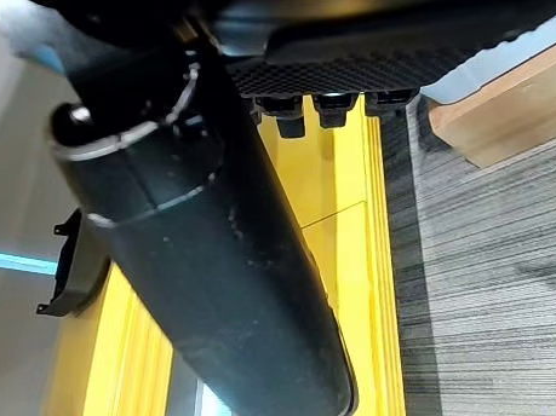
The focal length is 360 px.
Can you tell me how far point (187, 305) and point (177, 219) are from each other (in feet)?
0.069

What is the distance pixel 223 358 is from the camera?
84mm

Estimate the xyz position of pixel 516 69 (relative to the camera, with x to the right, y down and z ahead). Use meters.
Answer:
(0.359, -0.209, 0.542)

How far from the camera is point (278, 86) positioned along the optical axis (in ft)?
0.256

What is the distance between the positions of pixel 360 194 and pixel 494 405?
0.450 meters

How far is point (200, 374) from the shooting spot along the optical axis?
0.089 meters

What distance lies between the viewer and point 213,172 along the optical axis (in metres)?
0.065

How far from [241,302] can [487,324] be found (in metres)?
0.729

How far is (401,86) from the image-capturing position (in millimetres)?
76

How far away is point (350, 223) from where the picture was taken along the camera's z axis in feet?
2.430

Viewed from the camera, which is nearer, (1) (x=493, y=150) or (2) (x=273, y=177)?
(2) (x=273, y=177)

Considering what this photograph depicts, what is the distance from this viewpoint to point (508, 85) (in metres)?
0.550

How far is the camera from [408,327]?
0.780 metres

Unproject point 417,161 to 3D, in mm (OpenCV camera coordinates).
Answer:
(350, -117, 904)

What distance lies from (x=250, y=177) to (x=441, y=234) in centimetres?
81.0

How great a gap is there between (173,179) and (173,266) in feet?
0.059

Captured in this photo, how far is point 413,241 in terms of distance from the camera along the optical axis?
2.759 feet

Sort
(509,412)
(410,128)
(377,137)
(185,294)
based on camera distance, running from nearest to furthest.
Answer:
(185,294) < (509,412) < (377,137) < (410,128)

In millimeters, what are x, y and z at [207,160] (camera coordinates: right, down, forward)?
(-12, -8, 63)

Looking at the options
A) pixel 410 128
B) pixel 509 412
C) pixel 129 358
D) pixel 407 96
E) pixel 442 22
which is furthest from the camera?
pixel 410 128

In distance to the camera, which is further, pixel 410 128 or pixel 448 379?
pixel 410 128

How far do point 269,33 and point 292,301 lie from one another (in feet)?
0.185

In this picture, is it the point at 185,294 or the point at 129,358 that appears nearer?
the point at 185,294
